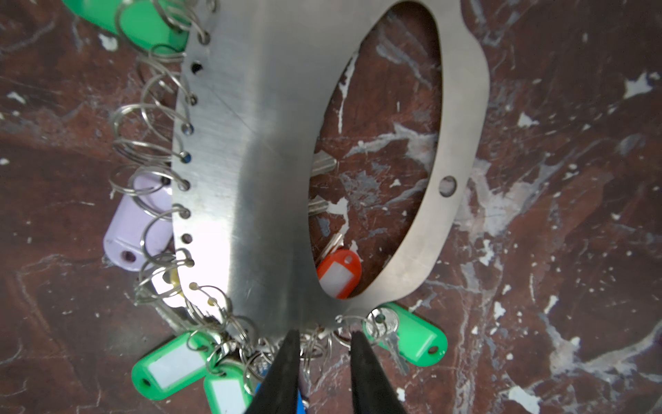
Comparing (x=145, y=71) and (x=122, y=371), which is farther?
(x=122, y=371)

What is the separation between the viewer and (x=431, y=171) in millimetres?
104

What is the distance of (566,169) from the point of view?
4.22 inches

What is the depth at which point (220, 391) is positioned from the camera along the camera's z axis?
117 millimetres

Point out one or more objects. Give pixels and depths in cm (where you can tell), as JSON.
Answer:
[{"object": "marble table", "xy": [573, 179], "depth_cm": 10.8}, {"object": "keyring", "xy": [258, 143]}]

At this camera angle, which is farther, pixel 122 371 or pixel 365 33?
pixel 122 371

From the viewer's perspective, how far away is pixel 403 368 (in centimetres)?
12.3

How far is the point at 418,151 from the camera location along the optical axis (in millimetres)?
102

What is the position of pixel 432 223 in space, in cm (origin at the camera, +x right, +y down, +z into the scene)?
(5.0, 0.6, 10.6)

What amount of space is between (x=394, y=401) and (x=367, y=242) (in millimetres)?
59

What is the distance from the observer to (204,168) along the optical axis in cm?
8.8

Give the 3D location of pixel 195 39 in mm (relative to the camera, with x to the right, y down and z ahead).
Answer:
(-43, -54, 79)

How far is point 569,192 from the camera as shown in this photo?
110 millimetres

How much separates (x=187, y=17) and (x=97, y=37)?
39mm

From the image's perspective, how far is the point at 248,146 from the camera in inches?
3.47

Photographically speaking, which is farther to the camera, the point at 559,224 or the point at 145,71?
the point at 559,224

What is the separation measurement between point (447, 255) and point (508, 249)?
3.1cm

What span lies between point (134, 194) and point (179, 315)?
2.20 inches
